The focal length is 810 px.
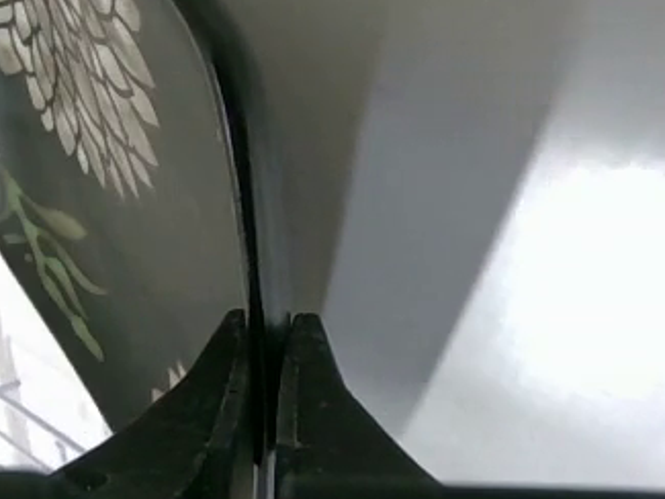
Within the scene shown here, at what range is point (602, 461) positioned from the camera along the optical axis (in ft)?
0.660

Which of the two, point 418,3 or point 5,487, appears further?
point 418,3

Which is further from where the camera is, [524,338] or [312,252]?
[312,252]

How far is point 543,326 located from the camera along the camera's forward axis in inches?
7.60

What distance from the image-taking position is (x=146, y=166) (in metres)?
0.192

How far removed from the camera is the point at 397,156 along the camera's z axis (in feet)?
0.638

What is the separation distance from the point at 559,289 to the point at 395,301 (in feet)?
0.152

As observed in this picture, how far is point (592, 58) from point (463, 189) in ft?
0.142

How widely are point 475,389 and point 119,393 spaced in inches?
4.37

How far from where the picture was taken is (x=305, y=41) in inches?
7.64

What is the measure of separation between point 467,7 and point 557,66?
0.022 metres

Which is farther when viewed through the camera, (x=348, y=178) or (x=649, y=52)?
(x=348, y=178)

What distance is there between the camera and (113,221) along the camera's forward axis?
0.219 m

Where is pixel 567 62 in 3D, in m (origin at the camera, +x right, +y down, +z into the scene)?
(0.047, -0.038, 0.161)

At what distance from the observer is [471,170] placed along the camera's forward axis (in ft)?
0.606

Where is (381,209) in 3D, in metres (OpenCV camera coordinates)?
(0.012, -0.010, 0.204)

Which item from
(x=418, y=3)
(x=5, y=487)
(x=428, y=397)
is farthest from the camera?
(x=428, y=397)

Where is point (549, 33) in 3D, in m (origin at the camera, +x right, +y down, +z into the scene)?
(0.043, -0.043, 0.161)

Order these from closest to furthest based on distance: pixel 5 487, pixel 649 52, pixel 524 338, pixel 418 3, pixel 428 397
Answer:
pixel 5 487 → pixel 649 52 → pixel 418 3 → pixel 524 338 → pixel 428 397

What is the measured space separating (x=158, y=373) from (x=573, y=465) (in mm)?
114

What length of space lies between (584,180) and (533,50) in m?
0.030

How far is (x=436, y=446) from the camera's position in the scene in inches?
9.14

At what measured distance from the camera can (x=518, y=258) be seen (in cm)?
18.9
